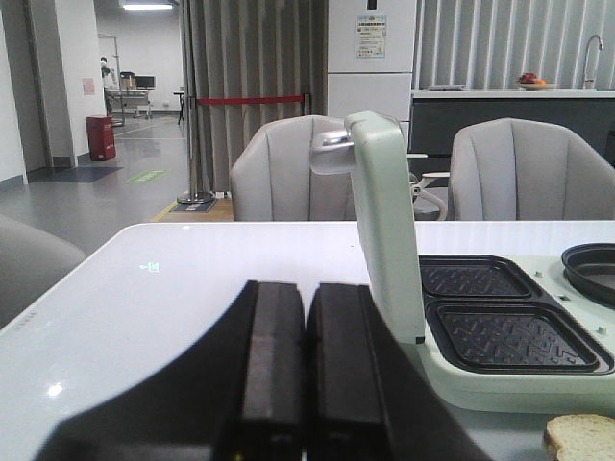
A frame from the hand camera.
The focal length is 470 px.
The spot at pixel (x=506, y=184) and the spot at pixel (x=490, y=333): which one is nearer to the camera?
the spot at pixel (x=490, y=333)

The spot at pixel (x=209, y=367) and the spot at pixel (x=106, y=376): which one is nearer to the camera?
the spot at pixel (x=209, y=367)

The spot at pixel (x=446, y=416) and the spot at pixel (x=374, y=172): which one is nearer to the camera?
the spot at pixel (x=446, y=416)

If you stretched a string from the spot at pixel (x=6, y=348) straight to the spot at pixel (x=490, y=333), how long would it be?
approximately 49.7 centimeters

